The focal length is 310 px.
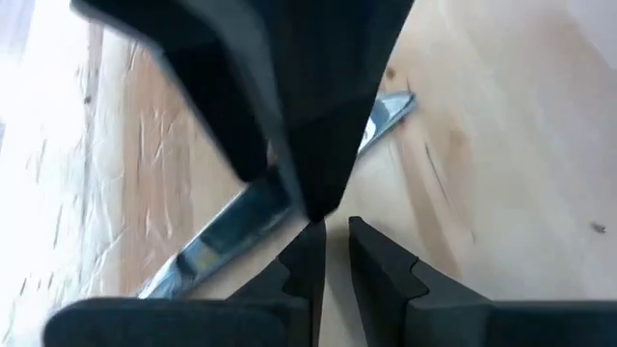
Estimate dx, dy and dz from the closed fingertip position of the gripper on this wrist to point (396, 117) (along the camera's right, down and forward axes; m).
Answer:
(0.021, -0.041, 0.005)

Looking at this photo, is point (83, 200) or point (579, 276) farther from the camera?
point (83, 200)

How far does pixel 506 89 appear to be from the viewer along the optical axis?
0.374 ft

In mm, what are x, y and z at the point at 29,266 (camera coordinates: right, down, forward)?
(-99, 32, 108)

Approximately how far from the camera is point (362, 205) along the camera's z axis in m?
0.104

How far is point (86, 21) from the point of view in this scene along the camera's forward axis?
150mm

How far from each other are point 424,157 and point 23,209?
5.87 inches

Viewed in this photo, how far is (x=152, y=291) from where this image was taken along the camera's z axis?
0.103 m

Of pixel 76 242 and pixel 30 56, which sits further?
pixel 30 56

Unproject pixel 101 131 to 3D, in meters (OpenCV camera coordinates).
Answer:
(-0.085, -0.018, 0.125)

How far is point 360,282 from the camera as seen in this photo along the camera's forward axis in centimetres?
8.8

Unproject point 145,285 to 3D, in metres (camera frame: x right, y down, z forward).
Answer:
(-0.055, 0.037, 0.104)

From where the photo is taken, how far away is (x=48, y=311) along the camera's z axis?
0.336ft

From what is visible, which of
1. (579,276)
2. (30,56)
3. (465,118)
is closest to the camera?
(579,276)

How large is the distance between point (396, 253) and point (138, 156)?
0.332 ft

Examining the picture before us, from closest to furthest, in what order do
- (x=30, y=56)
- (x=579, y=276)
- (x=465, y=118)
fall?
1. (x=579, y=276)
2. (x=465, y=118)
3. (x=30, y=56)

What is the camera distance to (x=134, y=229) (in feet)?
0.362

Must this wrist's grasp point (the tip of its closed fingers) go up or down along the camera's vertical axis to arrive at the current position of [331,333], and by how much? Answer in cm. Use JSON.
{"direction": "down", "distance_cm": 2.7}

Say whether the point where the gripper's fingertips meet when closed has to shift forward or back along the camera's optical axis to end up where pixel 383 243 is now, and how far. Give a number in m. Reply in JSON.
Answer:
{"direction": "back", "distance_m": 0.027}

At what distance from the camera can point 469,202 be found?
0.101m

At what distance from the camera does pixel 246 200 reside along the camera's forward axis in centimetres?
11.1

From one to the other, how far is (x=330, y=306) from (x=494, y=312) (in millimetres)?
66

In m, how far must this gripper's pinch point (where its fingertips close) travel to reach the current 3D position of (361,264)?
0.025

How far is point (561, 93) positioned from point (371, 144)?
0.071m

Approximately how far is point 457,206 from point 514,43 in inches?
2.84

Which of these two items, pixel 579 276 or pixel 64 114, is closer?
pixel 579 276
